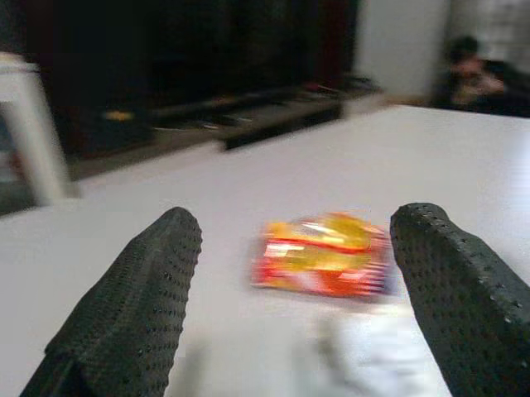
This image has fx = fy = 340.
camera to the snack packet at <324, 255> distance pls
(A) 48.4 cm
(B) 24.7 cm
B
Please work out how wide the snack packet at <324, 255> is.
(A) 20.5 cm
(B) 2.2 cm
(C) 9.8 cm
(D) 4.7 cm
C
